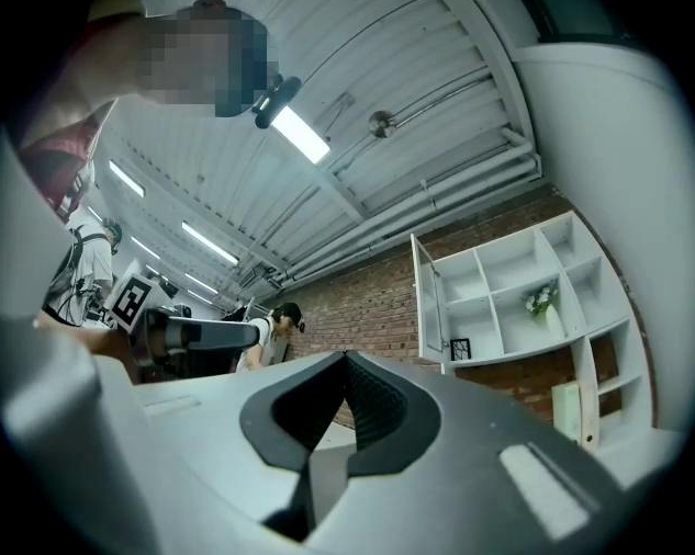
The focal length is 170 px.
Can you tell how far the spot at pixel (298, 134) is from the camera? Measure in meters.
1.01
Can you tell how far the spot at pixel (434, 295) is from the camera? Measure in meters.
0.85
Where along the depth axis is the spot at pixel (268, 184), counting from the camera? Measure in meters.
1.81
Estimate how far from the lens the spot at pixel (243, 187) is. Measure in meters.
1.86
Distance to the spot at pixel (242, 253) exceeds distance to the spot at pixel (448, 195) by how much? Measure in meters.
1.87
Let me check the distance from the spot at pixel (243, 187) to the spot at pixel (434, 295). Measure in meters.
2.52
